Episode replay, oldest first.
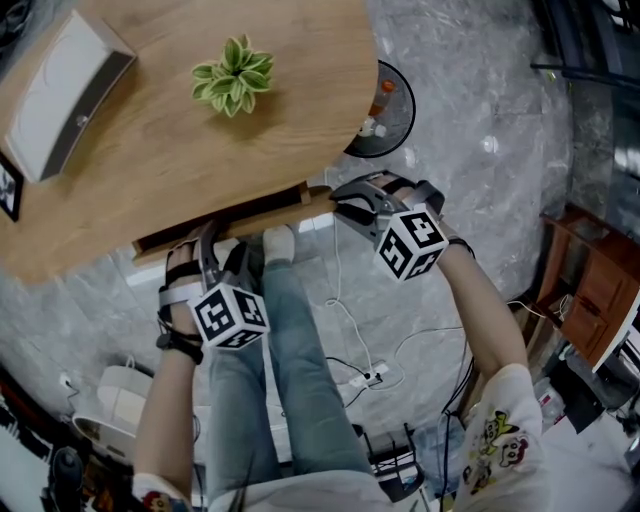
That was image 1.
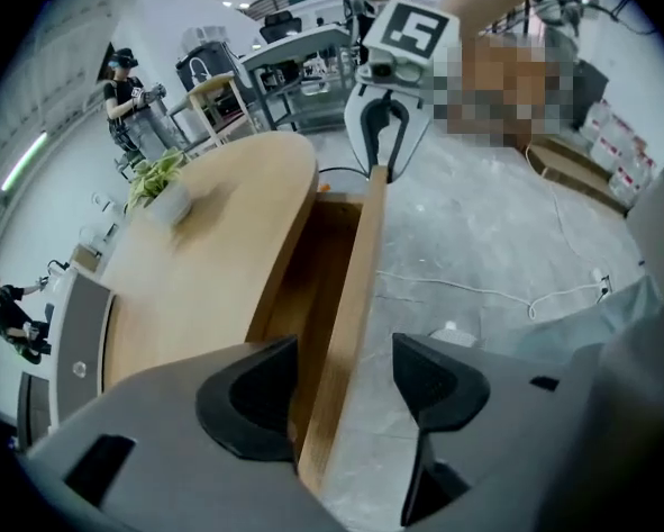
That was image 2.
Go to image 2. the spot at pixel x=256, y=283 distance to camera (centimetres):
10.2
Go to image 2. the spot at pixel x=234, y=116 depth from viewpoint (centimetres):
76.4
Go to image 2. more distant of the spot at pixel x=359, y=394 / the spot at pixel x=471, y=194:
spot at pixel x=471, y=194
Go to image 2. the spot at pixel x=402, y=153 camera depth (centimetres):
15.0
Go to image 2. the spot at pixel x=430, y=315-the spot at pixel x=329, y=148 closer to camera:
spot at pixel x=430, y=315
